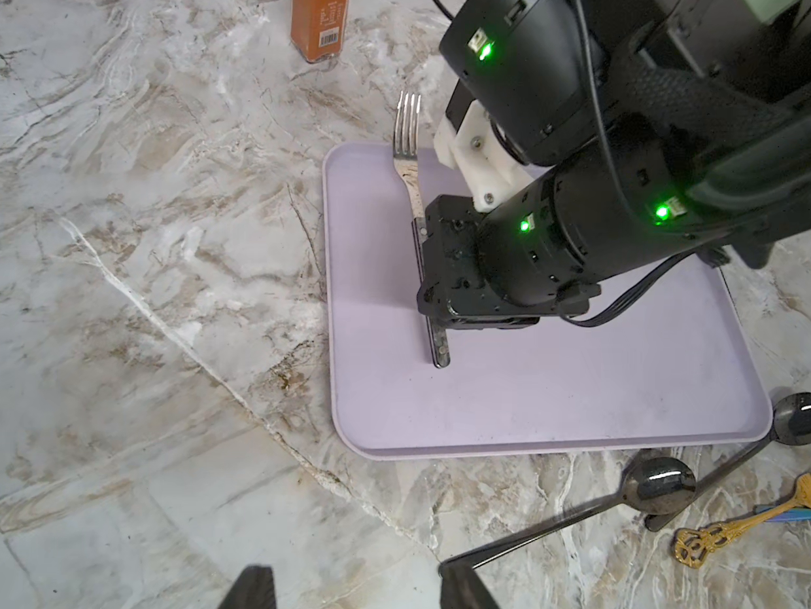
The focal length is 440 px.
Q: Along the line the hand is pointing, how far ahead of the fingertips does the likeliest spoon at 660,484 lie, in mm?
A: The approach depth from the fingertips to the likeliest spoon at 660,484 is about 176 mm.
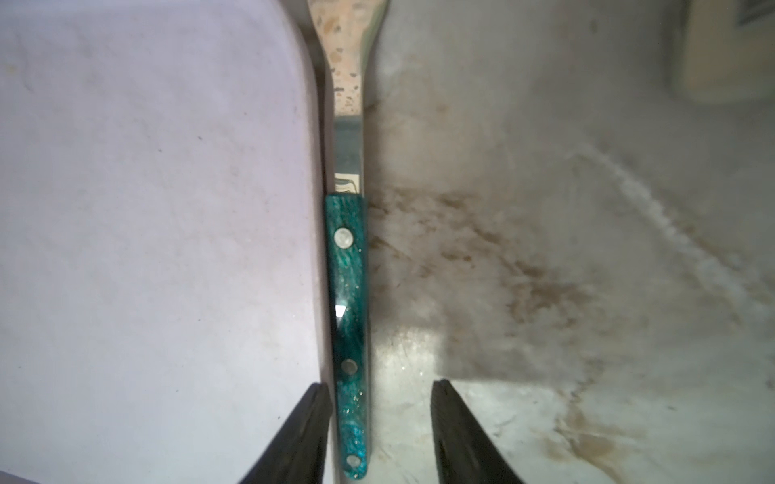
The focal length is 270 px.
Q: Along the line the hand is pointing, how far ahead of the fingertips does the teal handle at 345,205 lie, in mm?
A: The approach depth from the fingertips to the teal handle at 345,205 is about 13 mm.
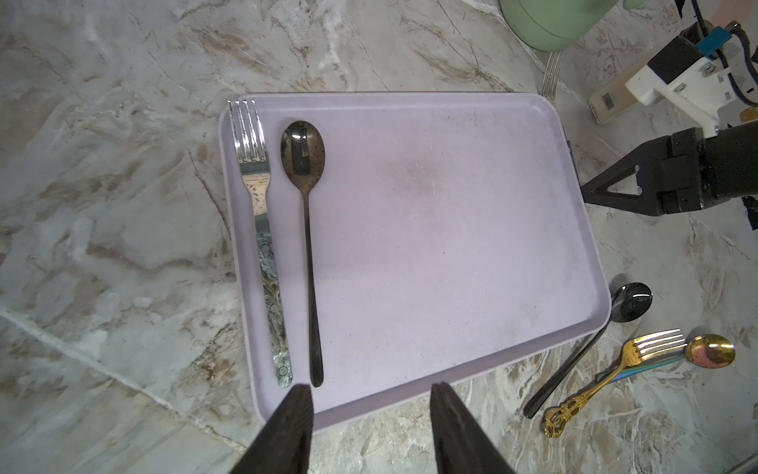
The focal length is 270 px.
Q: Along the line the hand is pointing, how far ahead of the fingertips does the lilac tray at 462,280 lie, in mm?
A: The approach depth from the fingertips to the lilac tray at 462,280 is about 156 mm.
